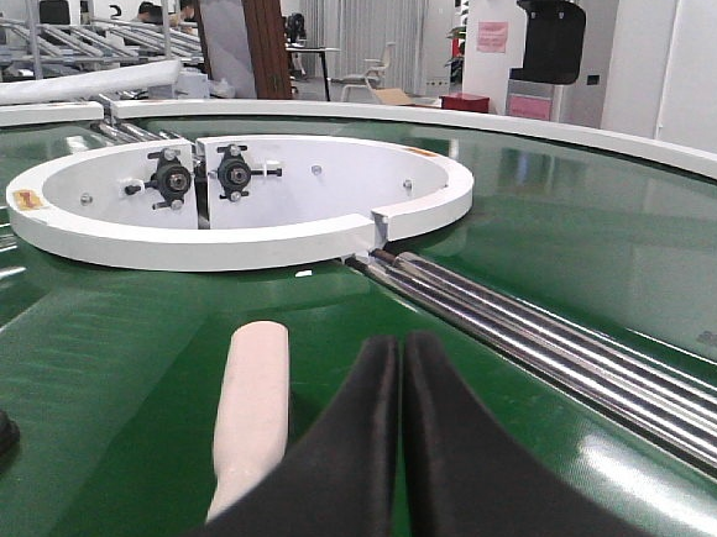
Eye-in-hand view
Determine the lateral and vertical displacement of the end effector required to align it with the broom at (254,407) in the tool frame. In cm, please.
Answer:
left 7.5, down 13.8
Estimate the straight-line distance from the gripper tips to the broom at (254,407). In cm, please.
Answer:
23.0
